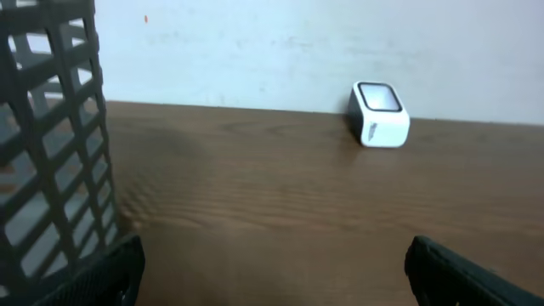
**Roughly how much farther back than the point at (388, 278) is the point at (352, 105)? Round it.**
26 centimeters

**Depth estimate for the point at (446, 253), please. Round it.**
8 centimeters

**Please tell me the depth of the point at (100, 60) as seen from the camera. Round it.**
55 centimeters

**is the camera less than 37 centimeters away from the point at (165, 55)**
no

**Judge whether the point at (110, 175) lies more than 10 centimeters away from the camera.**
yes

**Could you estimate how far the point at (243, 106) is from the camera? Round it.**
62 centimeters

